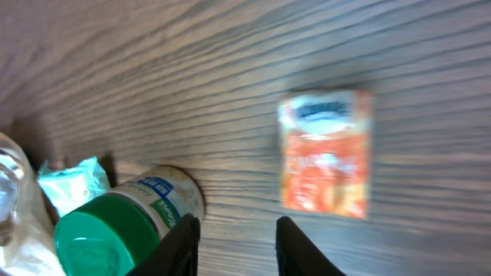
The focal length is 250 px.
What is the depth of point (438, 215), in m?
0.158
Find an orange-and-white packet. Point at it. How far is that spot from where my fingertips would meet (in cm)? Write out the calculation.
Where the fingertips would meet: at (242, 228), depth ≈ 9.5 cm
Orange-and-white packet: at (324, 116), depth ≈ 13.8 cm
Forward = object depth - fingertip depth = 13.8 - 9.5 = 4.3 cm
Right of the fingertips ≈ 4.6 cm
Down from the fingertips ≈ -4.6 cm
Total distance = √(forward² + right² + down²) = √(4.3² + 4.6² + (-4.6)²) = 7.8 cm
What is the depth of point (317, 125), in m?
0.141
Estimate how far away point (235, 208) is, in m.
0.207
